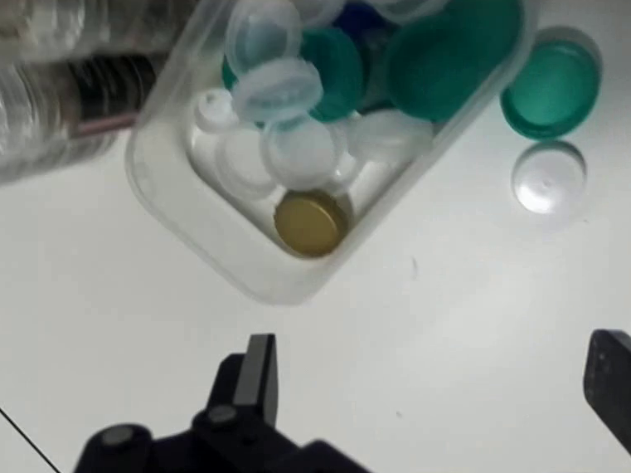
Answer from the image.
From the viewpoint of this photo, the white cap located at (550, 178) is 0.26 m away.
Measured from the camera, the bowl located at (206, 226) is 0.32 m away.
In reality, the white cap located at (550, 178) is 0.03 m wide.
